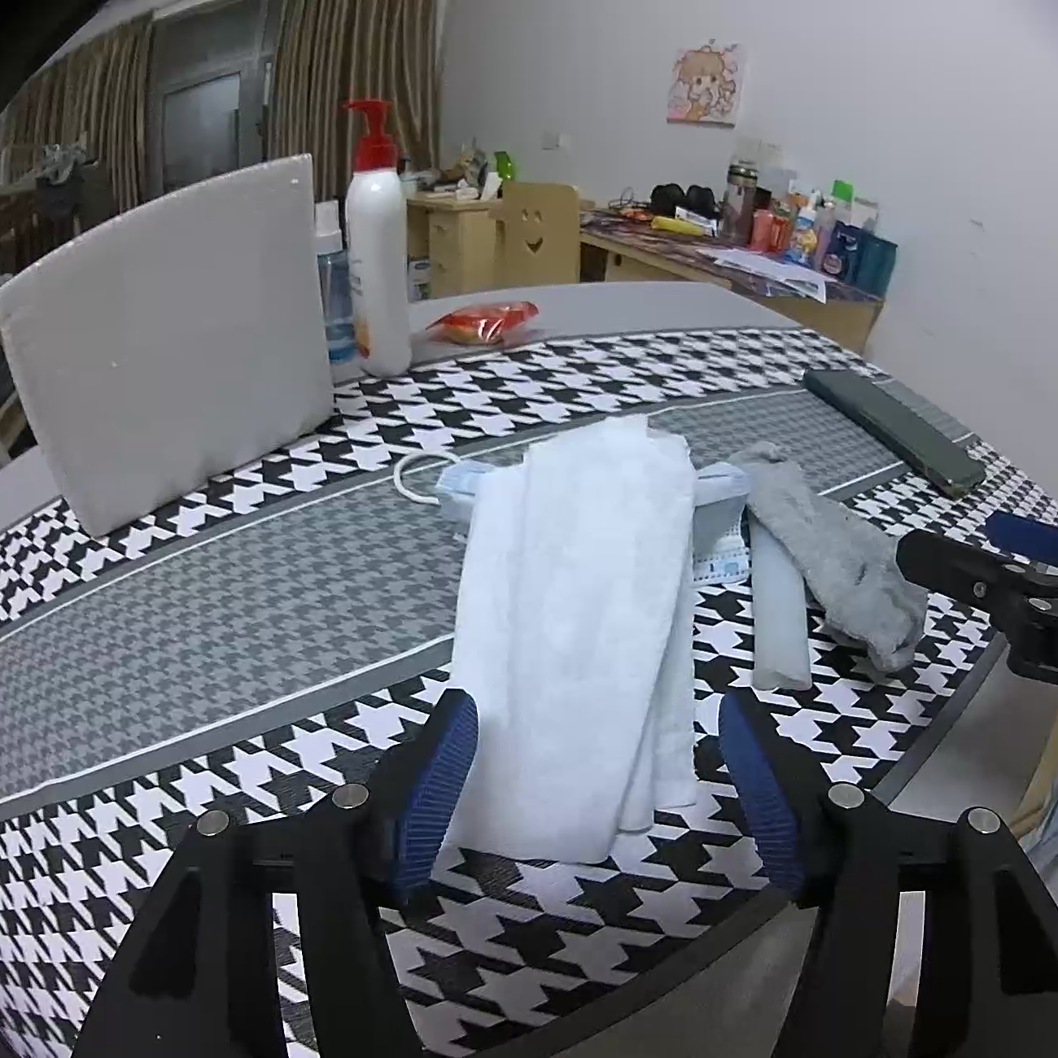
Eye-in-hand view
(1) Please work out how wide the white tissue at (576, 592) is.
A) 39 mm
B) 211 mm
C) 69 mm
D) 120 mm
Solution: C
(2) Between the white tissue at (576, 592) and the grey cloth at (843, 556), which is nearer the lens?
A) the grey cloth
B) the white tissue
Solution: B
